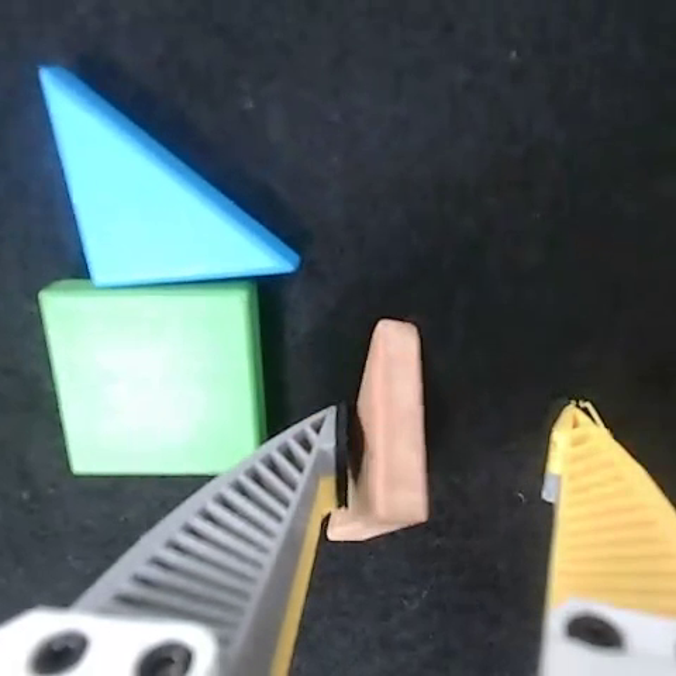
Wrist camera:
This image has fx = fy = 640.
the green square physical width - 3.5 centimeters
Distance (the light blue triangle at pixel (155,224), the green square at pixel (155,365)) - 2.4 centimeters
measured depth of the light blue triangle - 10.1 centimeters
